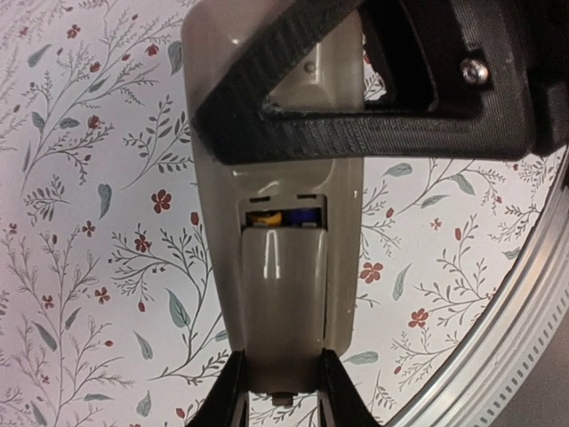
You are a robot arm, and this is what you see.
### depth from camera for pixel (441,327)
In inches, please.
9 in

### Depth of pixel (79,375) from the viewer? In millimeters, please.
204 mm

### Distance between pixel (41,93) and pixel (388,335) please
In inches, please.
15 in

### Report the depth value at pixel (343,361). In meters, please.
0.22 m

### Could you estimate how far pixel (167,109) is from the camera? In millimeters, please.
217 mm

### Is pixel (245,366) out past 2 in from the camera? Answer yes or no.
yes

